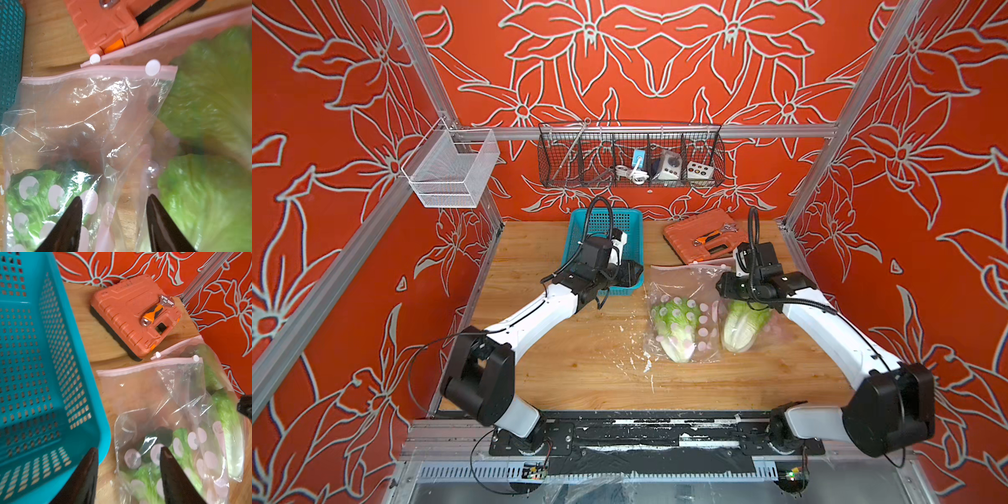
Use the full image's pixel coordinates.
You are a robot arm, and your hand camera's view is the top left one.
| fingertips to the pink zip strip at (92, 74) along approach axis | 15.2 cm |
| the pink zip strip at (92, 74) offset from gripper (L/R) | left by 3.5 cm |
